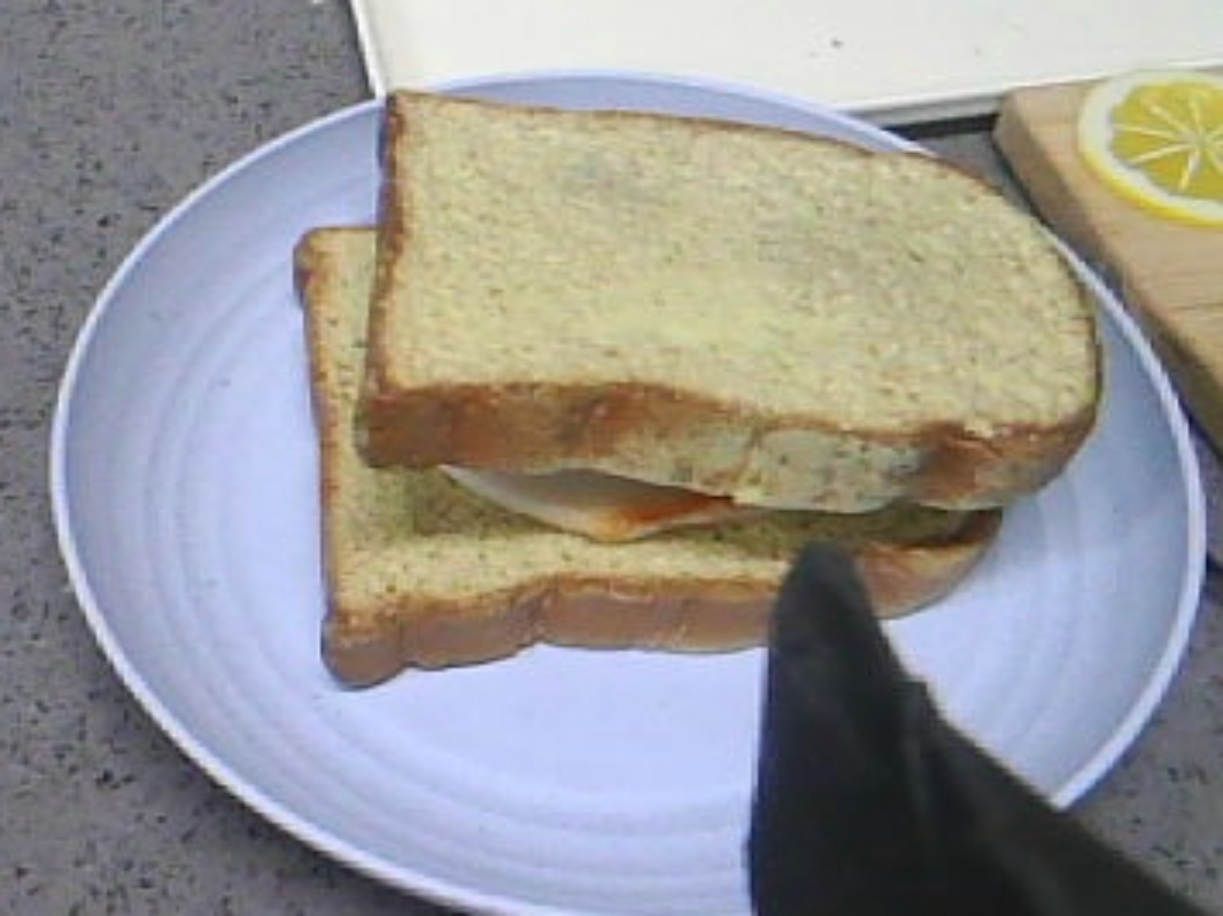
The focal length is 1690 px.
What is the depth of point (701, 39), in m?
0.476
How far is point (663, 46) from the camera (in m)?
0.474
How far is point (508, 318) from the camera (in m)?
0.310
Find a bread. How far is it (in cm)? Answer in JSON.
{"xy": [721, 308], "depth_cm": 31.9}
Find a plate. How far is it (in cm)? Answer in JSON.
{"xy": [552, 790], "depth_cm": 31.1}
